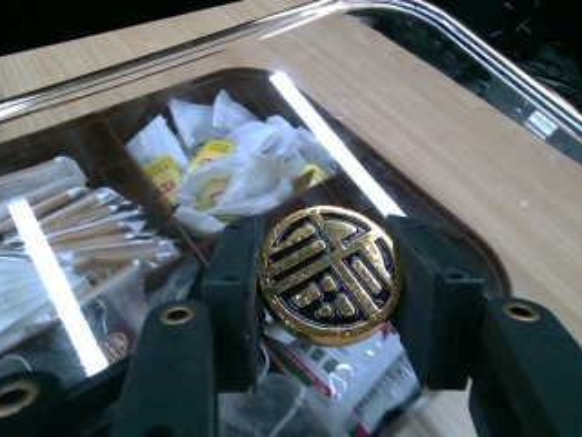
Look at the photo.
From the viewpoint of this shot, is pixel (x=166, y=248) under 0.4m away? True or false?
True.
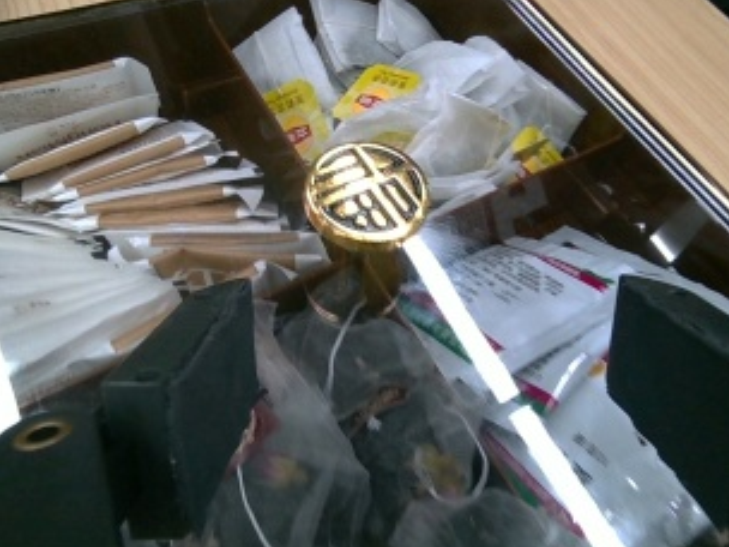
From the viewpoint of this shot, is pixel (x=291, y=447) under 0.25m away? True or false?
True.
